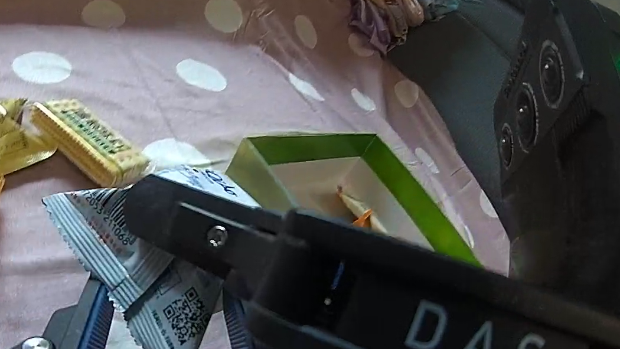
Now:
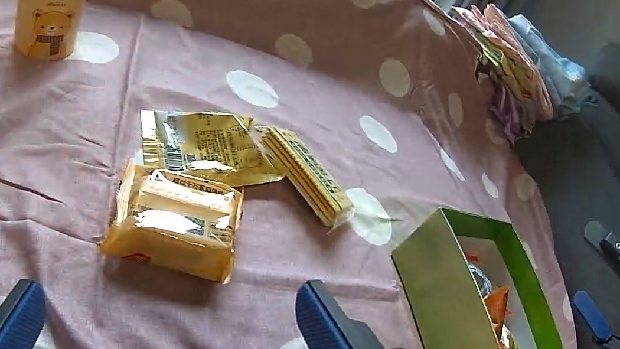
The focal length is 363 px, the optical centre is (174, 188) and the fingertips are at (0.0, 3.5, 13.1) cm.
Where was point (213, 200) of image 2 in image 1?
out of view
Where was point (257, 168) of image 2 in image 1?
[23, 150]
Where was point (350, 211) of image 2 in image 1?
[146, 166]
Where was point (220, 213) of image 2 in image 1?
out of view
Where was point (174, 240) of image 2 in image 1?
out of view
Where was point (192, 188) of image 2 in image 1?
out of view
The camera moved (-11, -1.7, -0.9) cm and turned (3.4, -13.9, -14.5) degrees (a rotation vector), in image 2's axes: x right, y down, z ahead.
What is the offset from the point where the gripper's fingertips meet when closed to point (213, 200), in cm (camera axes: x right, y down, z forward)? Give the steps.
In image 1: out of view, so can't triangulate
Depth ≈ 23.9 cm
Right of the camera = (x - centre x) * depth / focal length = (213 - 174) * 23.9 / 363 = 2.6 cm
Down from the camera = (y - centre y) * depth / focal length = (200 - 188) * 23.9 / 363 = 0.8 cm
Offset = (right, down, depth) - fingertips = (2.6, 0.8, 23.9) - (0.0, 3.5, 13.1) = (2.6, -2.7, 10.8) cm
Is that point where the fingertips would close? no
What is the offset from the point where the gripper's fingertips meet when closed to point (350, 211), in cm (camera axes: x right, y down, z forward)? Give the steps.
In image 1: (146, 166)
Lens distortion: too large to triangulate
Depth ≈ 30.2 cm
Right of the camera ≈ 15.9 cm
Down from the camera ≈ 2.1 cm
Offset = (right, down, depth) - fingertips = (15.9, 2.1, 30.2) - (0.0, 3.5, 13.1) = (15.9, -1.4, 17.1) cm
Is that point where the fingertips would close? no
